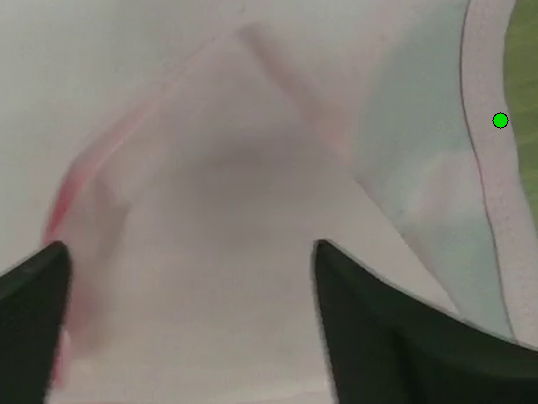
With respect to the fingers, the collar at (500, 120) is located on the right.
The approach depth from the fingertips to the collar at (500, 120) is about 1.9 inches.
